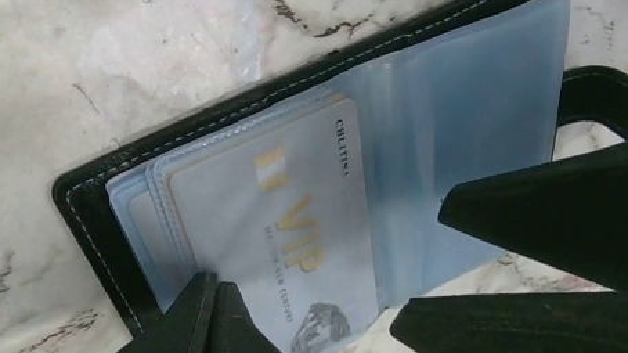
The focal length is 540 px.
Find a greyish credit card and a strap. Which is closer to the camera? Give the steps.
Greyish credit card: at (273, 209), depth: about 15.0 cm
Strap: at (598, 94), depth: about 18.2 cm
Depths: 15.0 < 18.2
Answer: greyish credit card
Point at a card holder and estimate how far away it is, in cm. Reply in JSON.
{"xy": [454, 92], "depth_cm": 15.7}
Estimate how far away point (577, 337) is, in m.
0.105
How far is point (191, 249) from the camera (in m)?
0.146
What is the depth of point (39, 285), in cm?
14.3
